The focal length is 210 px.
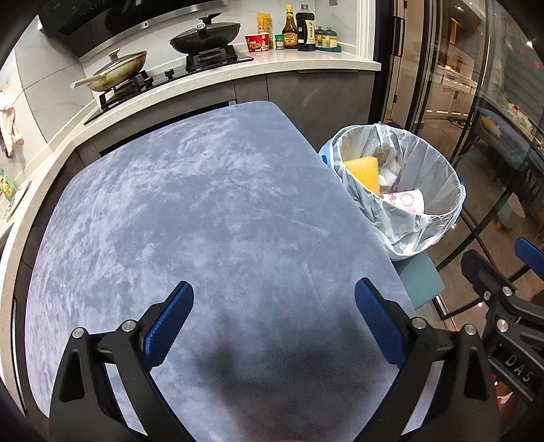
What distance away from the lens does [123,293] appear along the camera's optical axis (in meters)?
0.20

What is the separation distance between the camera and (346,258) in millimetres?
204

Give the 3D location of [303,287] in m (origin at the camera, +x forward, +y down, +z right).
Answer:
(0.191, 0.063, 0.029)

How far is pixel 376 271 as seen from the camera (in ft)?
0.63

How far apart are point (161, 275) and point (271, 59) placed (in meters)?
0.80

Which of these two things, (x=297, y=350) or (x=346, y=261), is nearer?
(x=297, y=350)

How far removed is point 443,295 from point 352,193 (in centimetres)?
103.6

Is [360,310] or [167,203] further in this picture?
[167,203]

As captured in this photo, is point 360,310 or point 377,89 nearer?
point 360,310

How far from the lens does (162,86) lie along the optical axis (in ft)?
1.82

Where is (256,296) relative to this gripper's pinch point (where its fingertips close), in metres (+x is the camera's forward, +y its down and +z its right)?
(0.059, 0.037, -0.015)

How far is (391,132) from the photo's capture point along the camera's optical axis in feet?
1.14

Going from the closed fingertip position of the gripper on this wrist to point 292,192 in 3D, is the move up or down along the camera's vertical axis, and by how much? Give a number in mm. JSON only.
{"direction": "up", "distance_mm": 72}

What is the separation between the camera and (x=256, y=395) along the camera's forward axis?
133mm

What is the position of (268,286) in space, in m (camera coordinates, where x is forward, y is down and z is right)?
(0.195, 0.063, -0.004)

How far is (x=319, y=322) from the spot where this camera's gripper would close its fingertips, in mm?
80

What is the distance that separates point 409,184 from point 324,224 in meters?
0.31

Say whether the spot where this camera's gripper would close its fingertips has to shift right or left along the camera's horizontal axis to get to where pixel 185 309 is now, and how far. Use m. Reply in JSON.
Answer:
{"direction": "left", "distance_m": 0.046}

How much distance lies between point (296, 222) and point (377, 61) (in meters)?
0.95

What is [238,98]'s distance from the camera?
660 millimetres

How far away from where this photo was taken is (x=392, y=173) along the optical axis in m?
0.42

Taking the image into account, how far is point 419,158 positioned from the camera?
346mm

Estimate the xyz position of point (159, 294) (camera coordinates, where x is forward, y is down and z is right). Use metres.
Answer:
(0.195, 0.081, -0.124)

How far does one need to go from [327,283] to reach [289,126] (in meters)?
0.30

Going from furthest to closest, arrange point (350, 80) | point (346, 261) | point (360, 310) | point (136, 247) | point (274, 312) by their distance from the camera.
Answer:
point (350, 80)
point (136, 247)
point (346, 261)
point (274, 312)
point (360, 310)

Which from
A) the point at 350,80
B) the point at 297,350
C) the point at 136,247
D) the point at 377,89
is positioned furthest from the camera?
the point at 377,89

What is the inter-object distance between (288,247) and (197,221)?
11.9 cm
